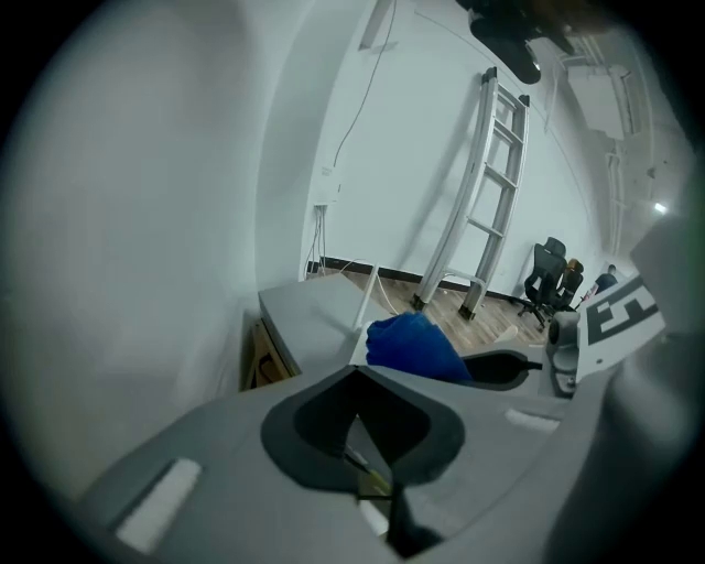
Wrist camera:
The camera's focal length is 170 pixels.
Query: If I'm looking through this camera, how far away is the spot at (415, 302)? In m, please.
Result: approximately 1.095m
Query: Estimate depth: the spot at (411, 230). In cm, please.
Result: approximately 117.3cm
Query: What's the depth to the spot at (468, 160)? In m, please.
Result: approximately 0.793m
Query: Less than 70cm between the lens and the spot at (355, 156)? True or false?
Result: false
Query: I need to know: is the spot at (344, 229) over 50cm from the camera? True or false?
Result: true
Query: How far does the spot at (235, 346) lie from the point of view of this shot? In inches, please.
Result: approximately 12.1in
